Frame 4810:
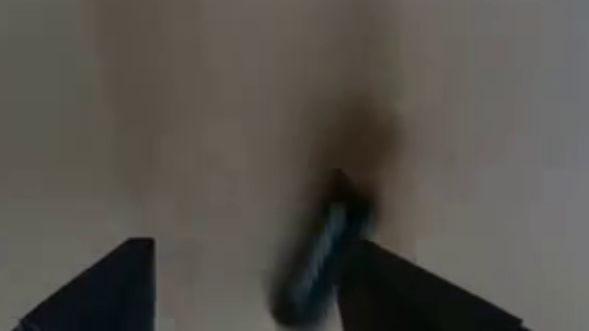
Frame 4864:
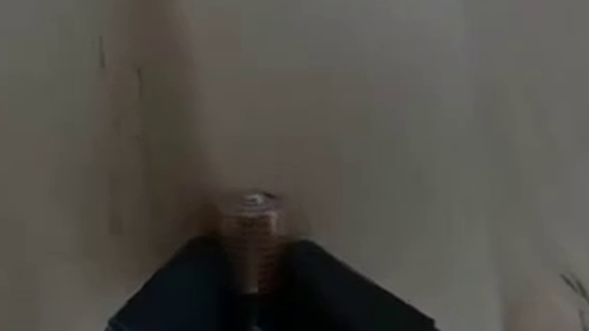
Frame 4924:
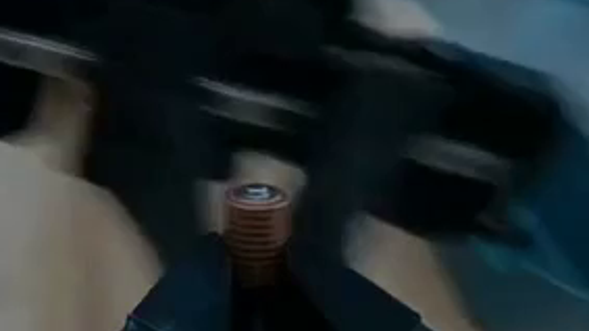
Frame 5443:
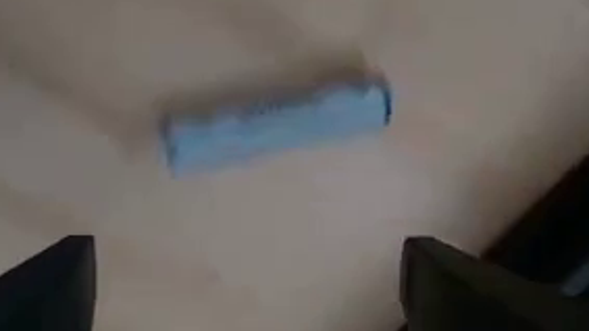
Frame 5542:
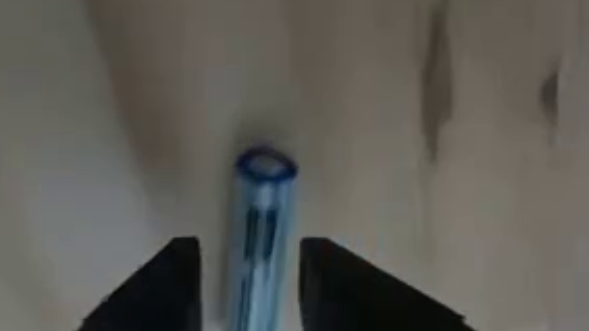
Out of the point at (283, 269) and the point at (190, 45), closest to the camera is the point at (190, 45).
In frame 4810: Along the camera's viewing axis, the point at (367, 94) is 120 mm out.
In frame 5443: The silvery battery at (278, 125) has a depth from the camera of 136 mm.
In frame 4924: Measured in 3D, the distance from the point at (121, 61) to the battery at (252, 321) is 86 mm.
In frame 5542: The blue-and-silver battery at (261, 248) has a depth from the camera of 121 mm.
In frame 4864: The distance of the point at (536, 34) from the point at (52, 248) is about 69 mm.
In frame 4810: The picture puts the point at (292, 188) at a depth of 123 mm.
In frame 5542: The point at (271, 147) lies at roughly 115 mm from the camera.
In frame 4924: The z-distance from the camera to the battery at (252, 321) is 97 mm.
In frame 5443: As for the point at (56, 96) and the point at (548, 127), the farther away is the point at (548, 127).
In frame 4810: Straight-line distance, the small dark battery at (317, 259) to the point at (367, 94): 32 mm.
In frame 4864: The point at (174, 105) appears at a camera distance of 85 mm.
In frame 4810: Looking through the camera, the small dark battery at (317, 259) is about 129 mm away.
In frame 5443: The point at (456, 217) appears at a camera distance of 166 mm.
